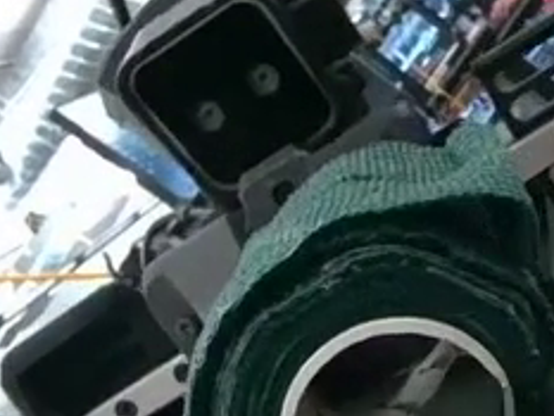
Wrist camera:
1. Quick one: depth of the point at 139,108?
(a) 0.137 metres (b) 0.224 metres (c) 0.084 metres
(b) 0.224 metres
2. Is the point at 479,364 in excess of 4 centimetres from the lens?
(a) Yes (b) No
(a) Yes
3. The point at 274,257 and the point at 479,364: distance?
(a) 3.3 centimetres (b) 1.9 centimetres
(a) 3.3 centimetres
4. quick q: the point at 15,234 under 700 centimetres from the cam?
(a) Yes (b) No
(a) Yes
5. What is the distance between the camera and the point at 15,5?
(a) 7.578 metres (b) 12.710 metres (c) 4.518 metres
(c) 4.518 metres
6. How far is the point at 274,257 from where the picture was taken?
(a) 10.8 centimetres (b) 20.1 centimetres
(a) 10.8 centimetres
